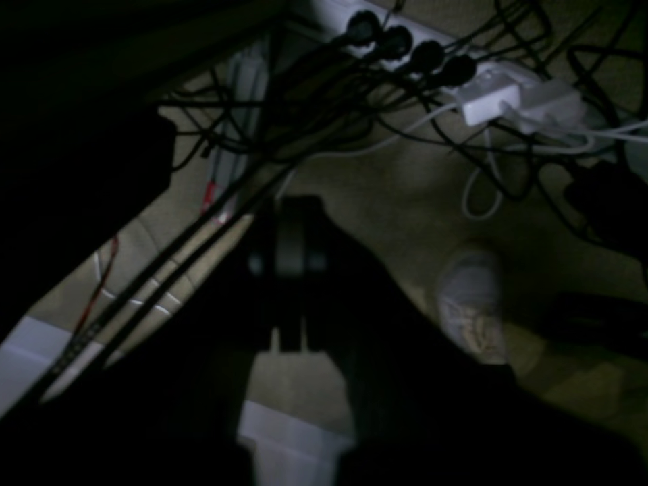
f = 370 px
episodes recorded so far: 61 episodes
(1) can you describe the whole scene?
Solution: it's a dark, slightly blurry view down at a floor with lots of black and white cables tangled near the top, where several plugs sit in a power strip. a pale shoe with laces is on the right, and the dark gripper fills the lower middle. a large dark shape covers the upper left.
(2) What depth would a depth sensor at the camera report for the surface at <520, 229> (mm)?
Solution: About 807 mm.
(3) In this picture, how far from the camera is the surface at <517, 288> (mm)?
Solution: Around 881 mm.
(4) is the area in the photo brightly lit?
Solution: no, it's quite dark
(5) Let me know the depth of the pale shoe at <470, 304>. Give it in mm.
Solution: Looks like 793 mm.
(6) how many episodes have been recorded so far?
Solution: 61 episodes
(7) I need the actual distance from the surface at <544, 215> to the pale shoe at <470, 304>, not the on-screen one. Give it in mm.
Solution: About 235 mm, straight-line.
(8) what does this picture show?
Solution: a dim view of a floor with tangled cables, plugs in a power strip, and a pale shoe, with the dark gripper in front.
